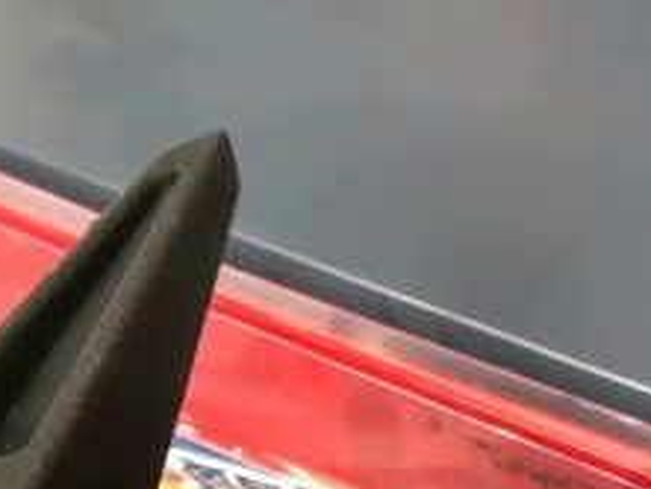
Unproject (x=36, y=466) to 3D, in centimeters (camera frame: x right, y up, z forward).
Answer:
(-2.2, -1.7, 8.2)

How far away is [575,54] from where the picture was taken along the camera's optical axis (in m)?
0.254

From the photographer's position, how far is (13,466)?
0.083m

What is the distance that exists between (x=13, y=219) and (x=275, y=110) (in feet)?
0.222

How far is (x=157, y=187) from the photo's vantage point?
0.118 meters

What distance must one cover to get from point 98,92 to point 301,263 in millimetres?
80

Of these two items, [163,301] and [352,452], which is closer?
[163,301]

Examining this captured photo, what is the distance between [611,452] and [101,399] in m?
0.134

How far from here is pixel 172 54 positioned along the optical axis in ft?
0.896

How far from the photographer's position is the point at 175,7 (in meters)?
0.285

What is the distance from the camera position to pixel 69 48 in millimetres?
280

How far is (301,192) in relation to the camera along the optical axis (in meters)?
0.238

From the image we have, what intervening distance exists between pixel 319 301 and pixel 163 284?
0.118 metres

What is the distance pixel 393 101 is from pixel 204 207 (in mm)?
139

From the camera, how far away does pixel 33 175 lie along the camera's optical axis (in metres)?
0.257

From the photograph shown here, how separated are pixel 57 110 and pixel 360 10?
83 millimetres

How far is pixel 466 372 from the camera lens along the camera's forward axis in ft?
0.691

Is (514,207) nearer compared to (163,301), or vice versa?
(163,301)

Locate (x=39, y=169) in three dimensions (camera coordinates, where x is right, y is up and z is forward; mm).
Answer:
(-68, 19, 256)

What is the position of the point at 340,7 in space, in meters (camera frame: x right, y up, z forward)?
(0.004, 0.067, 0.277)

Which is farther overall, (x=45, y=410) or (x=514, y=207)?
(x=514, y=207)
